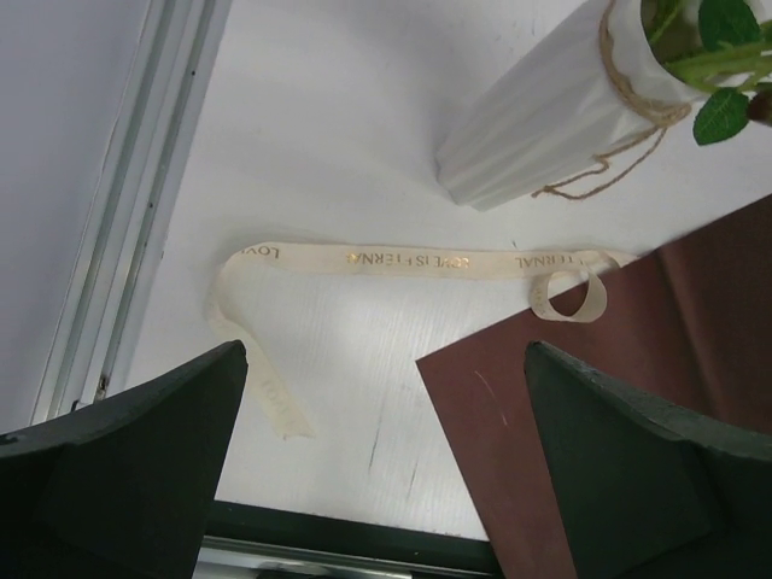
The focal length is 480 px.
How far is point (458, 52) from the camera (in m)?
0.430
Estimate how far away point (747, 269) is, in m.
0.492
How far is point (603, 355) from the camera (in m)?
0.456
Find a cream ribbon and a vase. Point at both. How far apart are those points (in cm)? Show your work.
Cream ribbon: pixel (304, 258), depth ≈ 39.5 cm
Vase: pixel (553, 113), depth ≈ 25.3 cm
Offset in the image plane ≈ 17.2 cm
Depth offset = 39.5 - 25.3 = 14.2 cm
Total distance = √(offset in the image plane² + depth offset²) = √(17.2² + 14.2²) = 22.3 cm
